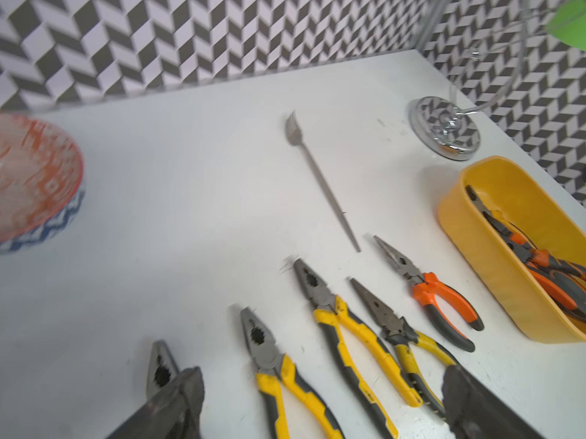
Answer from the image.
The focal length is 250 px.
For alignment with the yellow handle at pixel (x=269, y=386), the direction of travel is left.
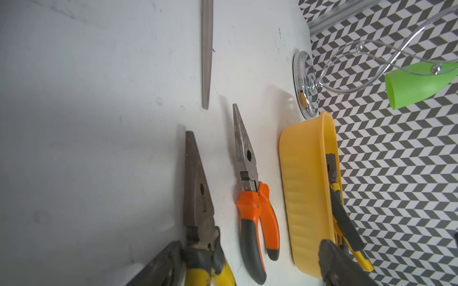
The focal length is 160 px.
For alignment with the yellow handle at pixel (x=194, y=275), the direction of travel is left.
